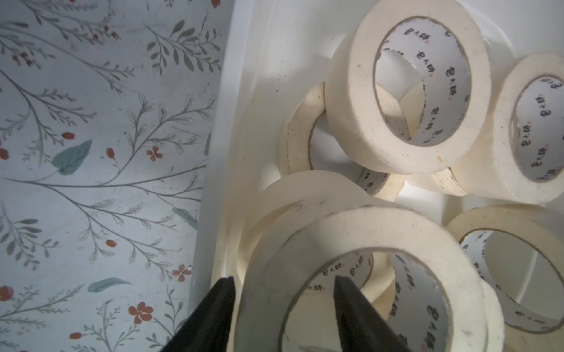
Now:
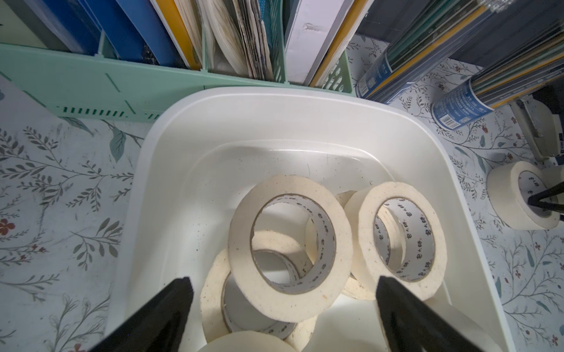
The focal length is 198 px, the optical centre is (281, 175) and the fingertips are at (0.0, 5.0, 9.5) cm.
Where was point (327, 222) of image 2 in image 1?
[462, 79]
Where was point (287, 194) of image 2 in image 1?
[430, 19]
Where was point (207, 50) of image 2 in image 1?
out of view
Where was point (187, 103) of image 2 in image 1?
out of view
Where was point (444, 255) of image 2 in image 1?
out of view
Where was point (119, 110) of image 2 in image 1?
out of view
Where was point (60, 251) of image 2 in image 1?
[133, 43]
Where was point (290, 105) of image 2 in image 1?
out of view
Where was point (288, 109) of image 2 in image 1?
out of view
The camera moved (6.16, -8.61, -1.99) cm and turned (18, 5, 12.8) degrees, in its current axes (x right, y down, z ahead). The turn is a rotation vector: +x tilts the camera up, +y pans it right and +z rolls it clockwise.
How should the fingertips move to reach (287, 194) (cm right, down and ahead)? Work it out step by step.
In image 1: (430, 19)
Lens distortion: small
With the camera's turn undone = (430, 19) rotated by (-18, -5, -12.8) degrees = (359, 87)
Disparity in y = 87 - 194 = -107 px
Pixels from centre = 87 - 175 = -88 px
Depth = (focal length · move down - pixels from centre · move ahead) / disparity = (198 · (-8.61) - (-88) · (-1.99)) / (-107) = (-1704.78 - 175.12) / (-107) = -1879.9 / (-107) = 17.6 cm
Right of the camera ≈ 0.5 cm
Down from the camera ≈ 1.5 cm
Offset = (right, down, depth) - fingertips = (0.5, 1.5, 17.6) - (0.0, 5.0, 9.5) = (0.5, -3.5, 8.1) cm
Between the fingers? no
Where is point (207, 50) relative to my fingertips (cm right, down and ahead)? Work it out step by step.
In image 1: out of view, so can't triangulate
Estimated depth ≈ 20.5 cm
Right of the camera ≈ -7.7 cm
Down from the camera ≈ -12.2 cm
Offset = (right, down, depth) - fingertips = (-7.7, -12.2, 20.5) - (0.0, 5.0, 9.5) = (-7.7, -17.2, 11.0) cm
Between the fingers? no
